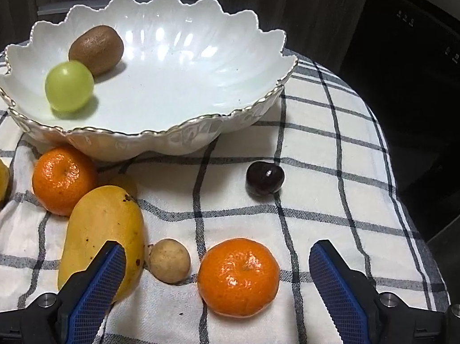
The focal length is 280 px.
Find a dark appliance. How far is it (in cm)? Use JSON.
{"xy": [436, 75], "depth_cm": 37.5}
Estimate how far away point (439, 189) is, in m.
0.380
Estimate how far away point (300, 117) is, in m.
0.286
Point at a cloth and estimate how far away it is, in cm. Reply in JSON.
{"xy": [325, 138], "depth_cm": 26.8}
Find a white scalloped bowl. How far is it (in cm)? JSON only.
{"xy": [239, 116], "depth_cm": 18.2}
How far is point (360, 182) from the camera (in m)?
0.233
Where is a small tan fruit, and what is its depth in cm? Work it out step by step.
Pixel: (169, 259)
Edges: (145, 261), (191, 261)
Size in the image = 191 − 145 = 46 px
Real size ≈ 2.6 cm
Depth = focal length × real size / size in the image = 280 × 2.6 / 46 = 15.8 cm
